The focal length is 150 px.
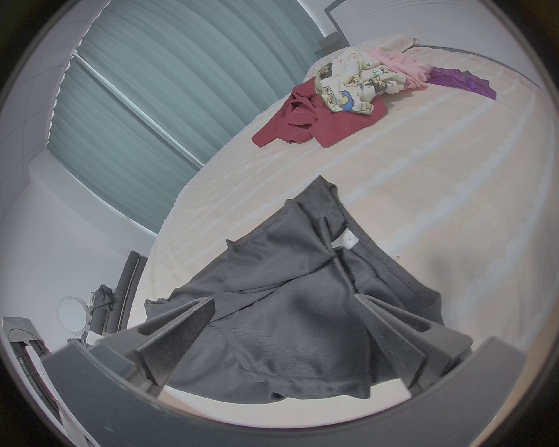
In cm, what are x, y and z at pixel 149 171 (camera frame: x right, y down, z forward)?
(-156.8, -62.8, 141.8)

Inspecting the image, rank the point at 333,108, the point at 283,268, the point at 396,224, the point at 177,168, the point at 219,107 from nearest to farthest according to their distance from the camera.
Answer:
the point at 396,224 < the point at 283,268 < the point at 333,108 < the point at 219,107 < the point at 177,168

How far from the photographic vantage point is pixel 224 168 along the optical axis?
24.55 inches

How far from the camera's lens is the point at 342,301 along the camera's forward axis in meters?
0.12

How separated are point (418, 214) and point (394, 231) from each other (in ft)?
0.10

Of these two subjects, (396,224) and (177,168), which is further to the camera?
(177,168)

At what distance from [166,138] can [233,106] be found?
781 mm

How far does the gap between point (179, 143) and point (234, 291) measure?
176.5 cm

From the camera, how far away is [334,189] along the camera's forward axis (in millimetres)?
190

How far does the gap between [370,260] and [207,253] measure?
308 millimetres

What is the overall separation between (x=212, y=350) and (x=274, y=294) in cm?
12.1

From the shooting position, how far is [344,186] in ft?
0.61

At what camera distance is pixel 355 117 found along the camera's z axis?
0.696 ft

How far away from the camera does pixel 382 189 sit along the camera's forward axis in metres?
0.15

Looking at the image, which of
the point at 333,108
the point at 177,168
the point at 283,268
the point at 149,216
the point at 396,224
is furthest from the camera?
the point at 149,216

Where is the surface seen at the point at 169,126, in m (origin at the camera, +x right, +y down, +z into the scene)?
(-1.115, -0.984, 1.153)

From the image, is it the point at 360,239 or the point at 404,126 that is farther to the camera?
the point at 404,126

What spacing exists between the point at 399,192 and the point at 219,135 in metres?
1.66

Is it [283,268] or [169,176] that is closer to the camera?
[283,268]

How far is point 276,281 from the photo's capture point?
0.16 metres

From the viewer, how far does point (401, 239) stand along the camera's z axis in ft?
0.38

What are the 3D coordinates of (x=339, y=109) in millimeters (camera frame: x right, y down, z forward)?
(121, -229, 246)

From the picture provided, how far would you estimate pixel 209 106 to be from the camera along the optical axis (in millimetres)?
1130
